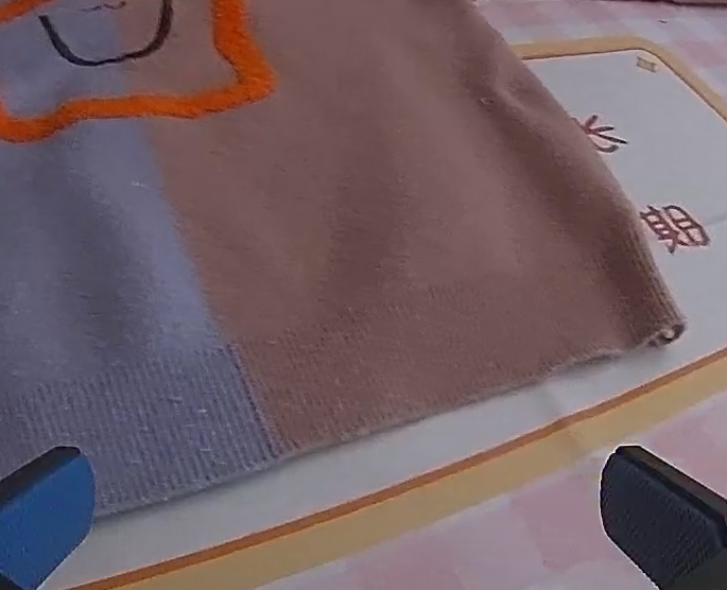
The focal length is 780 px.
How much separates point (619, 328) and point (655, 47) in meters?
0.238

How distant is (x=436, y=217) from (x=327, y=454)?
105 millimetres

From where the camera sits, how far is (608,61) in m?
0.410

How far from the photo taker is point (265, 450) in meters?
0.225

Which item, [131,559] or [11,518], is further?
[131,559]

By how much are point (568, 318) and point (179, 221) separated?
13.9 cm

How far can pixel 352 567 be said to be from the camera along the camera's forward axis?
0.207 meters

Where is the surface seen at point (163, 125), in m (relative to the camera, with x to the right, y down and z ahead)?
(-0.079, -0.067, 0.304)

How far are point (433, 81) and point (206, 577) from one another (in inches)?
9.44

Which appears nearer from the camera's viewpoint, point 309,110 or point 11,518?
point 11,518

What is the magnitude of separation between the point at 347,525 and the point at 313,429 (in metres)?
0.031

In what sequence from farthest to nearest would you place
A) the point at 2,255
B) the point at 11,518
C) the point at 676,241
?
the point at 676,241 > the point at 2,255 > the point at 11,518

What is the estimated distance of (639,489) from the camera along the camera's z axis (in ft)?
0.371

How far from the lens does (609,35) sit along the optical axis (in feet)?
1.408

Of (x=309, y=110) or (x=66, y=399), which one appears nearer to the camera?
(x=66, y=399)

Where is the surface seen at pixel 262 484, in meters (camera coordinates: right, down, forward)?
(-0.028, 0.054, 0.220)

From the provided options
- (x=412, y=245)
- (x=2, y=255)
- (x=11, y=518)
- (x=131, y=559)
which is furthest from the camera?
(x=412, y=245)

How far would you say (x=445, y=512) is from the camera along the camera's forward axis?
222 mm

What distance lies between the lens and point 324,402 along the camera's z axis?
237 mm

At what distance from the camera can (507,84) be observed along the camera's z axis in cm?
35.5

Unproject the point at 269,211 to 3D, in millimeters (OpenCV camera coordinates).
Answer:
(-34, -30, 281)

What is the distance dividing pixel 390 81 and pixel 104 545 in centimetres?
23.2

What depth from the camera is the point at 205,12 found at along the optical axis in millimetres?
360
